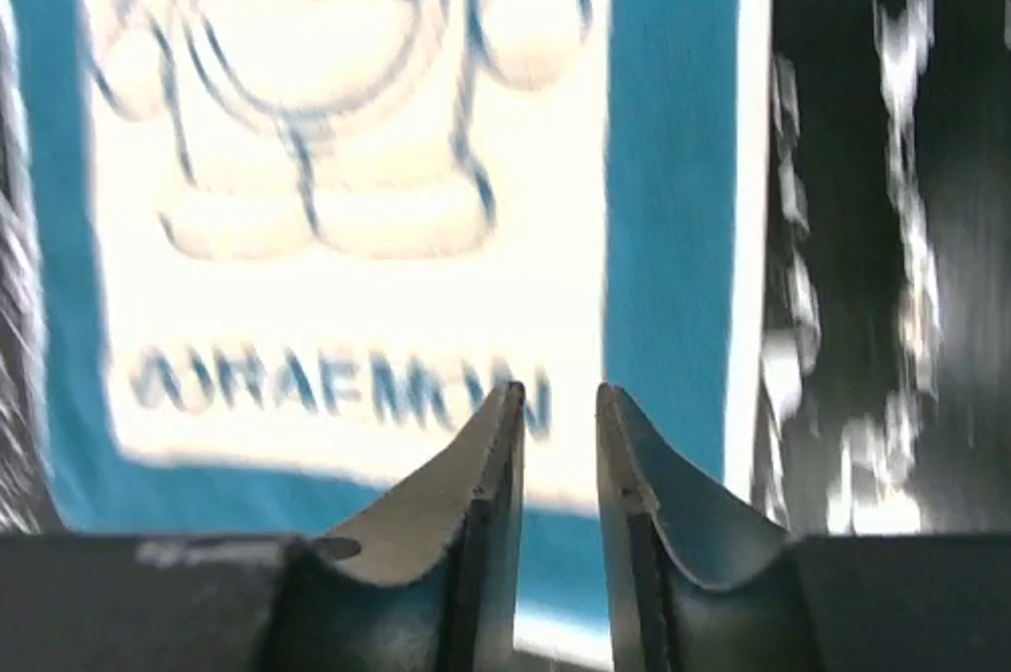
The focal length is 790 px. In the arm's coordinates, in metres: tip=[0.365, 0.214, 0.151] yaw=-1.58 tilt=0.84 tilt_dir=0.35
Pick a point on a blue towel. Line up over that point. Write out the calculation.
Blue towel: pixel (391, 89)
Spot straight below the gripper: (713, 317)
Error right in the picture ≈ -0.127 m
Error up in the picture ≈ 0.087 m
Picture right, in the arm's axes = (cos(yaw), sin(yaw)) = (cos(-1.58), sin(-1.58)) = (-0.009, -1.000)
Picture up, in the arm's axes = (-sin(yaw), cos(yaw)) = (1.000, -0.009)
Move = error right × picture right + error up × picture up = -0.127 × (-0.009, -1.000) + 0.087 × (1.000, -0.009) = (0.088, 0.126) m
Goal = tip + move = (0.365, 0.214) + (0.088, 0.126) = (0.453, 0.340) m
Length of the move = √(0.088² + 0.126²) = 0.154 m
Lined up before moving (within 0.02 m)? 0.154 ≥ 0.02, so no
